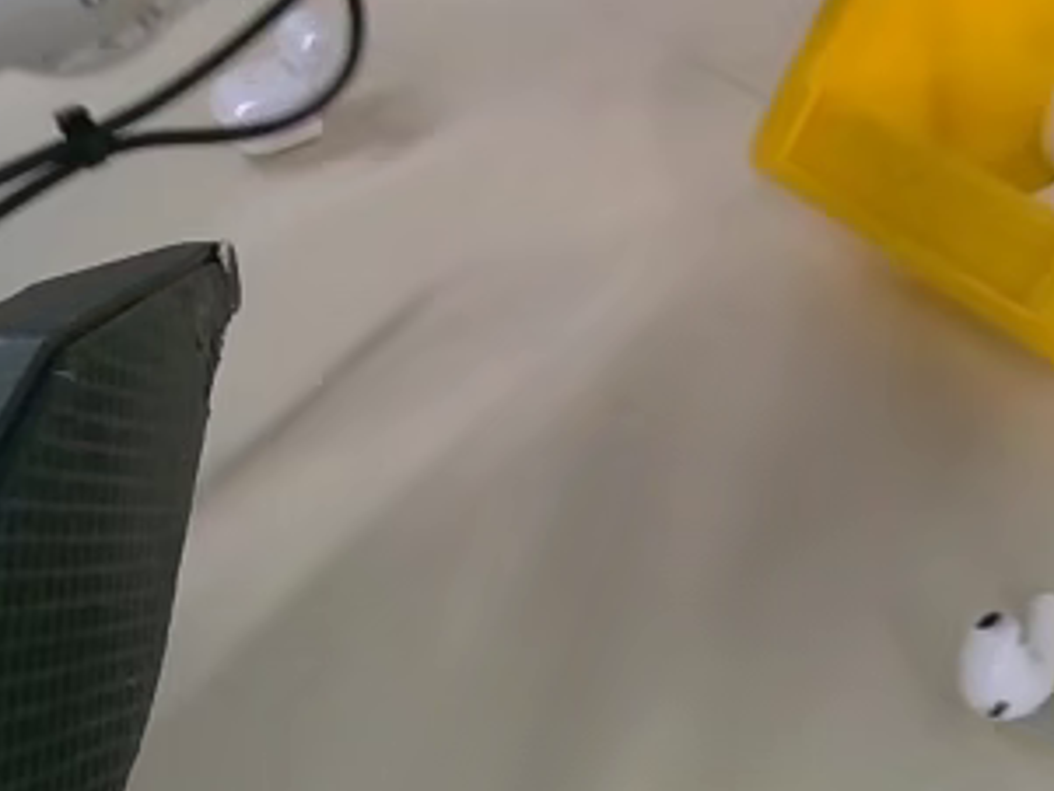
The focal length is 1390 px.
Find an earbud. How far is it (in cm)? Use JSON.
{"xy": [1013, 656], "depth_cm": 23.8}
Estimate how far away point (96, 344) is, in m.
0.078
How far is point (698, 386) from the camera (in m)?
0.336
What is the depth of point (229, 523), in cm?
31.9
